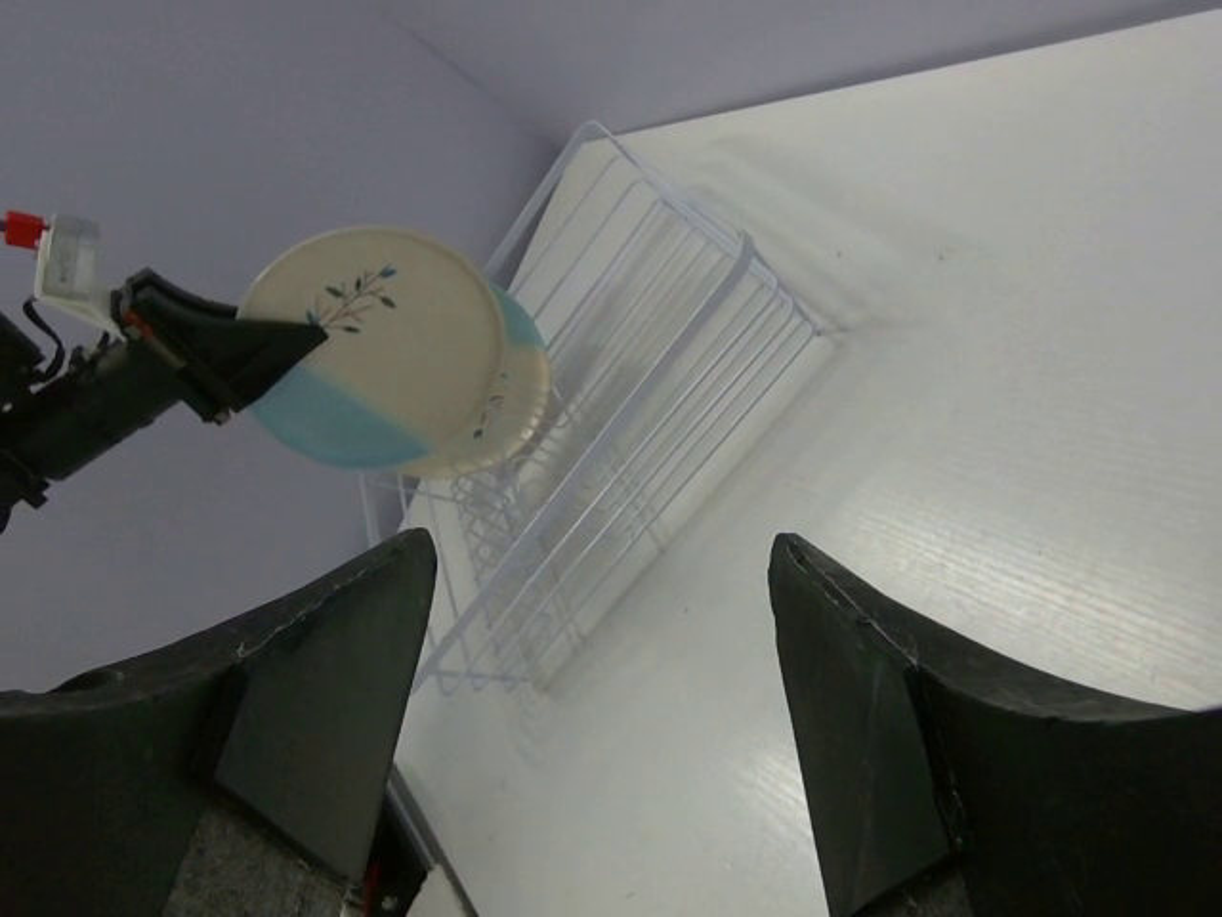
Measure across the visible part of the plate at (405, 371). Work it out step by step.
Actual size ~ 19.5 cm
Edges: (360, 229), (390, 467)
Size in pixels = sqrt((390 - 360)**2 + (467 - 229)**2) = 240 px
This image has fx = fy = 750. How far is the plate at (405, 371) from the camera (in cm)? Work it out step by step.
Depth = focal length * actual size / size in pixels = 750 * 19.5 / 240 = 60.9 cm
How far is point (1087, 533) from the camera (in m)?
0.342
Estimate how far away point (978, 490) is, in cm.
38.9
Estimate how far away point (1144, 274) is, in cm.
36.2
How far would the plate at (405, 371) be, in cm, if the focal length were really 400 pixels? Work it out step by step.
Depth = focal length * actual size / size in pixels = 400 * 19.5 / 240 = 32.5 cm
